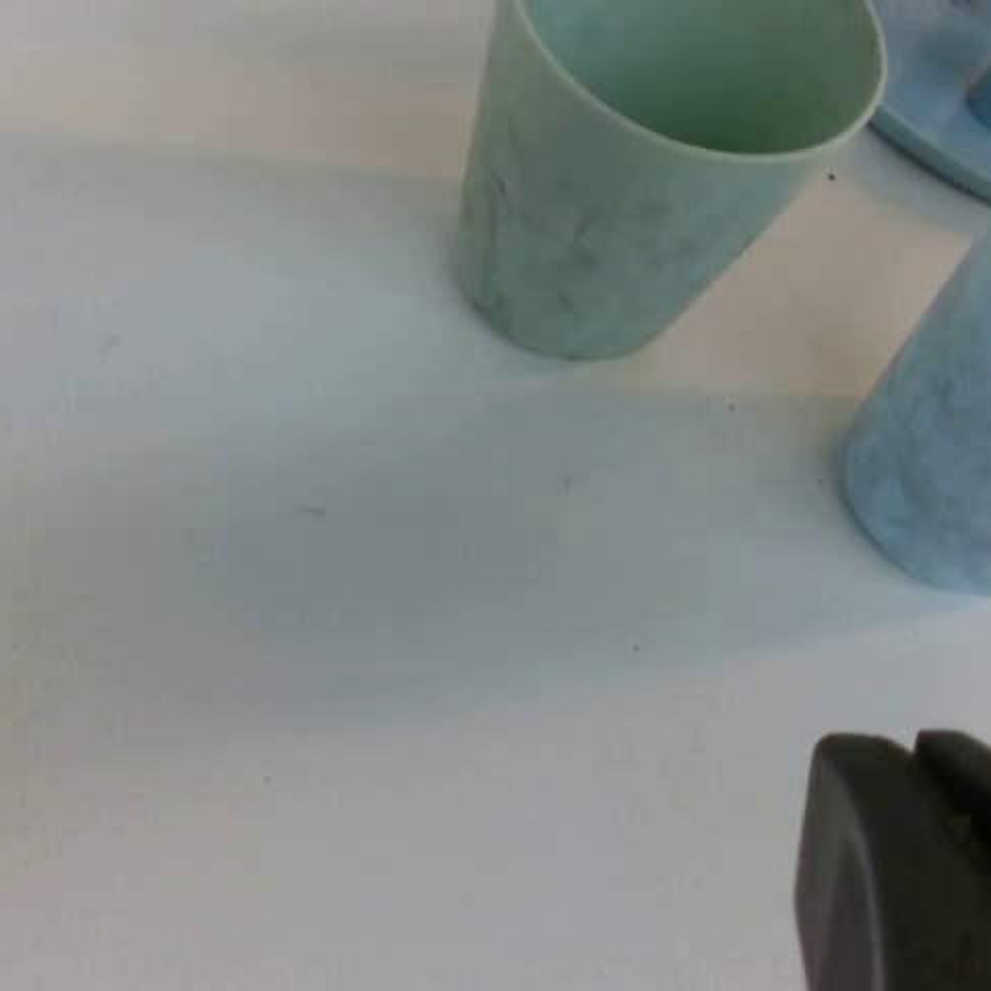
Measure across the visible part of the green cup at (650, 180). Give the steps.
True size ≈ 7.8 cm
Opposite edges: (463, 180), (808, 180)
Apparent size = 808 − 463 = 345 px
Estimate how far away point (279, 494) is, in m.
0.283
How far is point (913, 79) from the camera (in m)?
0.372
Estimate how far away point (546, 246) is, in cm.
27.3
